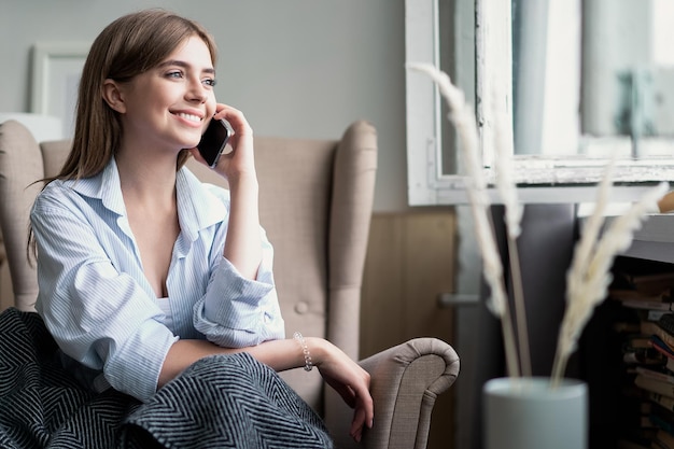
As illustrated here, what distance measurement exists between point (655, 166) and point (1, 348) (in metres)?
1.66

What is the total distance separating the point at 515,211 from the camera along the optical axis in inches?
29.2

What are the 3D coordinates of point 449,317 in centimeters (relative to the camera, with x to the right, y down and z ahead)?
(33, 27, 256)

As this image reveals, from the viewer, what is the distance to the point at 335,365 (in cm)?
146

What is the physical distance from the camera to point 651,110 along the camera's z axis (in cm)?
387

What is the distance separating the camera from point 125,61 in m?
1.57

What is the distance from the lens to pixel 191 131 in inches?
60.9

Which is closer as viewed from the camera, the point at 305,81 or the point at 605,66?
the point at 305,81

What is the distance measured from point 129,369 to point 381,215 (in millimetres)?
1304

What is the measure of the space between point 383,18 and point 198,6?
1.87 ft

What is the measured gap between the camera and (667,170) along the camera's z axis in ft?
7.45

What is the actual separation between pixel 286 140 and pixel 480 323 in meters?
0.75

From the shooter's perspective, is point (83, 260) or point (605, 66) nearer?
point (83, 260)

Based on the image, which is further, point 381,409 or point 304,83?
point 304,83

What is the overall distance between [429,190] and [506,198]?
68.1 inches

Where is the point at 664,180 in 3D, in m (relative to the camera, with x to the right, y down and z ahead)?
(0.86, -0.12, 2.26)

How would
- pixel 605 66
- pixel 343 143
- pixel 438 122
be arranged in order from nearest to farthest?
pixel 343 143, pixel 438 122, pixel 605 66

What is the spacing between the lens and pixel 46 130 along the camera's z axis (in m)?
2.46

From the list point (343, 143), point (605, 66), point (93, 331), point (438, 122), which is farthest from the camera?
point (605, 66)

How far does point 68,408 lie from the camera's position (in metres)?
1.40

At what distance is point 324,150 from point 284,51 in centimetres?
64

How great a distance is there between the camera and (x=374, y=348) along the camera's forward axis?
8.42ft

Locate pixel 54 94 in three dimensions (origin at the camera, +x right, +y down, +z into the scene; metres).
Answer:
(-0.87, -0.40, 2.67)
